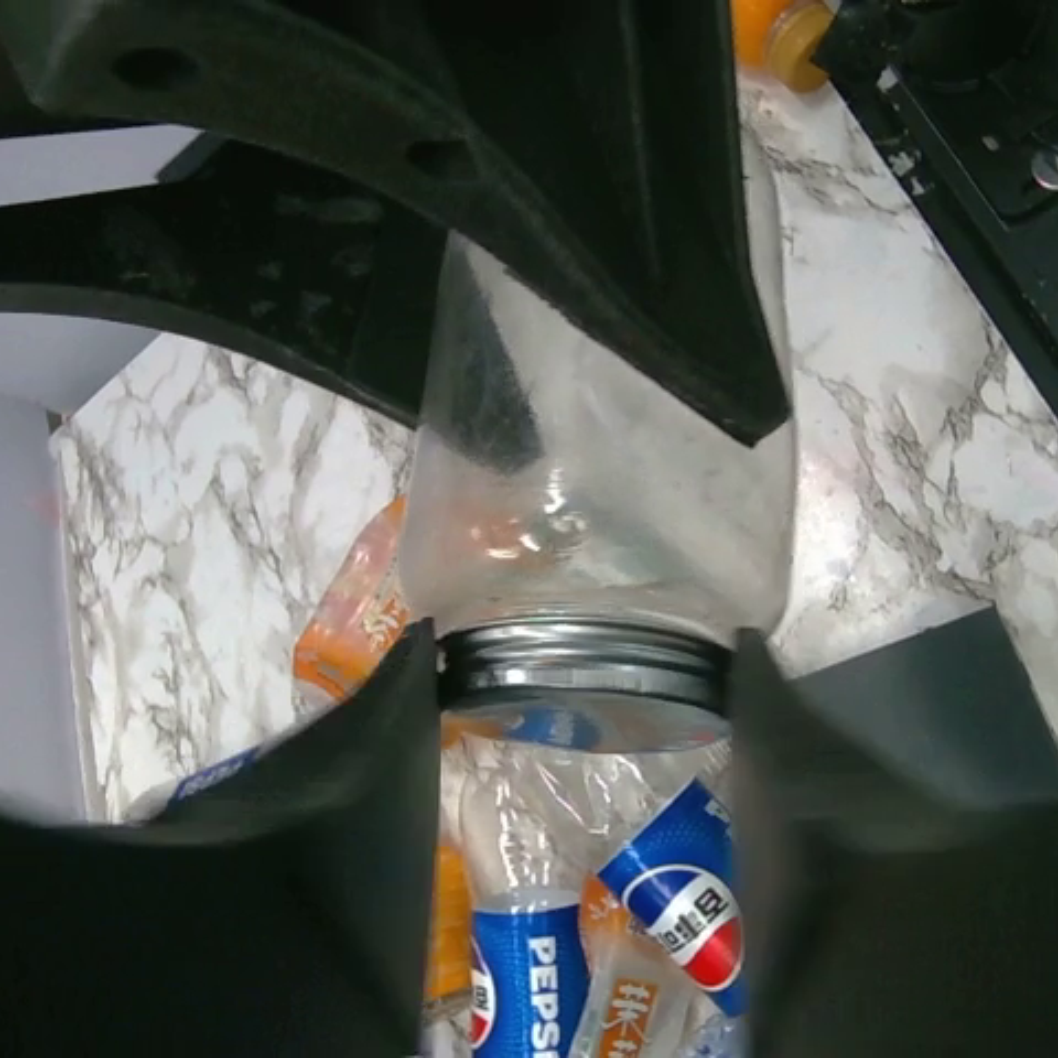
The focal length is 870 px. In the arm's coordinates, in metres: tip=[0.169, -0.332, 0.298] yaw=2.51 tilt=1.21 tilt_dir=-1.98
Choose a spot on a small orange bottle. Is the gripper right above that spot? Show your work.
Small orange bottle: pixel (774, 31)
Where the gripper would land: (594, 649)
Offset right in the image ≈ -0.037 m, ignoring height (the point only appears right of the landing spot because of the viewpoint)
Offset up in the image ≈ 0.359 m
Image right, in the arm's axes = (cos(yaw), sin(yaw)) = (cos(2.51), sin(2.51)) = (-0.807, 0.590)
Image up, in the arm's axes = (-sin(yaw), cos(yaw)) = (-0.590, -0.807)
Move = offset right × image right + offset up × image up = -0.037 × (-0.807, 0.590) + 0.359 × (-0.590, -0.807) = (-0.182, -0.312) m
New position = tip + move = (0.169, -0.332) + (-0.182, -0.312) = (-0.013, -0.644) m
Distance to move = √((-0.182)² + (-0.312)²) = 0.361 m
Lined up (within 0.02 m)? 0.361 ≥ 0.02, so no
